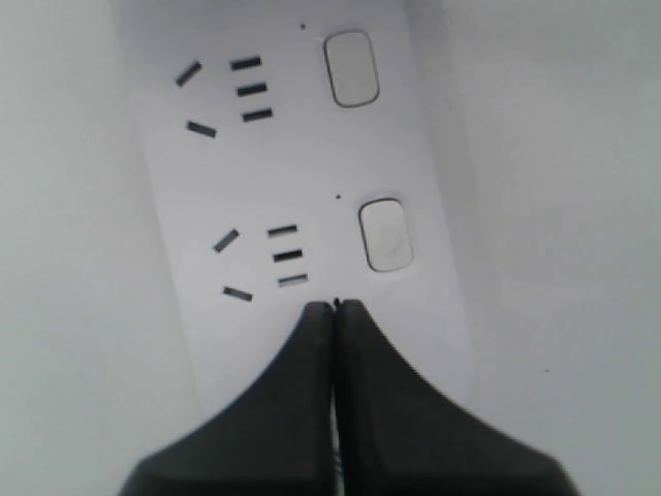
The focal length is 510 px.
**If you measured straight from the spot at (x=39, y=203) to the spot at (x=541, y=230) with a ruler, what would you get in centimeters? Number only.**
14.3

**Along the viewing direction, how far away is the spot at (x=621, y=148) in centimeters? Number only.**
14.5

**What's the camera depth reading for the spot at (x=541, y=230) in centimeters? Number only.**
14.7

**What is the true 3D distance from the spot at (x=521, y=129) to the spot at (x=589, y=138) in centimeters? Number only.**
1.9

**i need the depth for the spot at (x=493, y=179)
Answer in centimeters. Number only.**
14.5

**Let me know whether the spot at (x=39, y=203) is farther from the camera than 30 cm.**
No.

